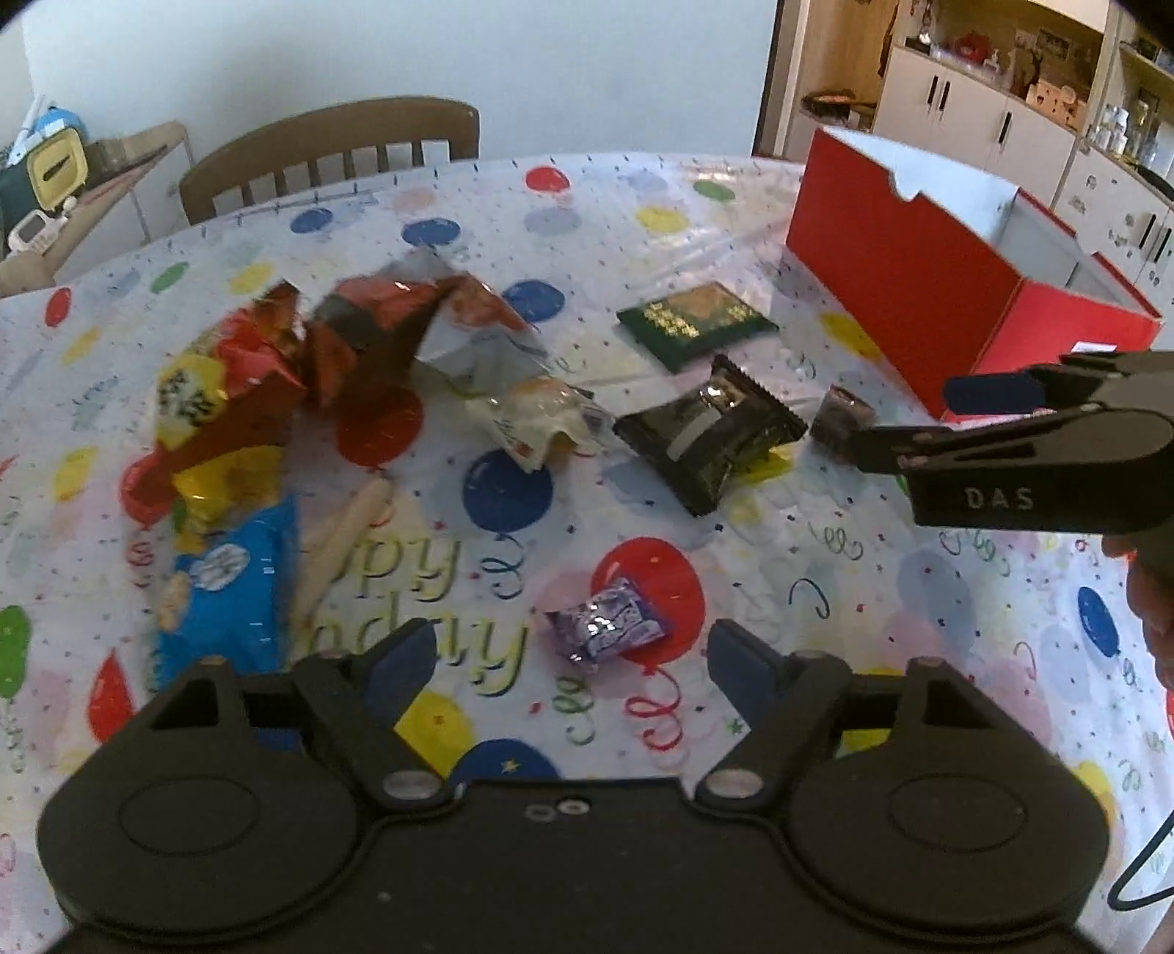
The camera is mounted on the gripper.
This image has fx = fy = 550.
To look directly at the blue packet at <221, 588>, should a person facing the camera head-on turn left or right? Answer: Right
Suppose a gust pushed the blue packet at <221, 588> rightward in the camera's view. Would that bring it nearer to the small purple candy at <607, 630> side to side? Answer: Yes
